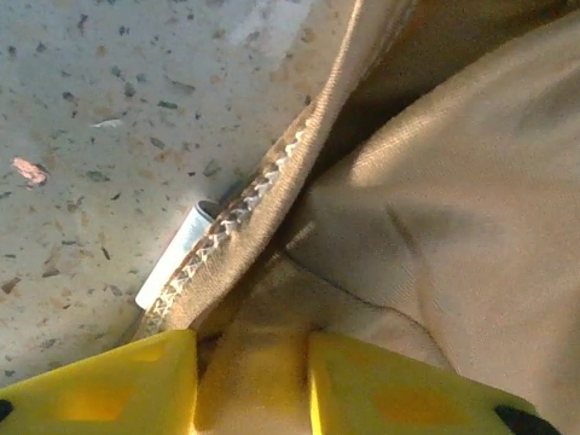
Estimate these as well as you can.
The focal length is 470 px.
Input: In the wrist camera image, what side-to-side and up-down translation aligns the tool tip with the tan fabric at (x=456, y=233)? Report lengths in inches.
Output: 1.6 inches right, 0.8 inches up
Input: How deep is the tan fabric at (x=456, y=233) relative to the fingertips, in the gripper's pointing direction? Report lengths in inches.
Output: approx. 0.6 inches
